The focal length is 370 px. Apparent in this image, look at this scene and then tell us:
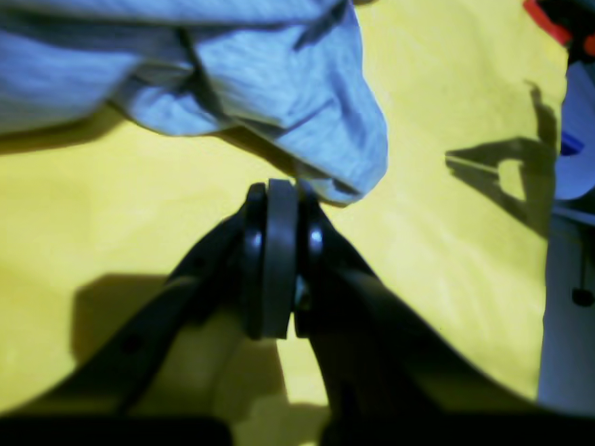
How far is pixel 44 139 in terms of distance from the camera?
0.415 feet

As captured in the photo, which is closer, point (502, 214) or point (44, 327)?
point (44, 327)

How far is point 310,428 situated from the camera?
0.143 meters

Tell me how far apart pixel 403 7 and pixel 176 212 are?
0.224 meters

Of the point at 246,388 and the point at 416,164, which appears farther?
the point at 416,164

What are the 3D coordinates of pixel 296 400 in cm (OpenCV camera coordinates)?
(-0.1, 7.0, 14.3)

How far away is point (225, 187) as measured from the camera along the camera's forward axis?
152 millimetres

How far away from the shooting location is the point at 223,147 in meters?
0.157

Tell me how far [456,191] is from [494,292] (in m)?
0.065

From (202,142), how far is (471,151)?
18.5 centimetres

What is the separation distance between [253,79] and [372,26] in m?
0.141

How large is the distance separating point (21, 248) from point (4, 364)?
3.6 centimetres

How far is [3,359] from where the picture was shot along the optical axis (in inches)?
4.15

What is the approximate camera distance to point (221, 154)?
15.5 cm

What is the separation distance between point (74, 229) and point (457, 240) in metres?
0.199

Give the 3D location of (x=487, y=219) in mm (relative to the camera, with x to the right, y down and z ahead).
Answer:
(121, -2, 243)

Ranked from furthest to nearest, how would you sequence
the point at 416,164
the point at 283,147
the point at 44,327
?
the point at 416,164
the point at 283,147
the point at 44,327

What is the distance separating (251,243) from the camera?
3.66 inches

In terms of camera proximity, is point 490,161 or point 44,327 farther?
point 490,161

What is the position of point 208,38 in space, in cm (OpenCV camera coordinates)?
(-3.2, -6.6, 13.1)

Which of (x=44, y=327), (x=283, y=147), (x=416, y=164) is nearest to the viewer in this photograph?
(x=44, y=327)

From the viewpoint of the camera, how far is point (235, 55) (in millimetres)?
135

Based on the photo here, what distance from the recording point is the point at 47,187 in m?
0.121
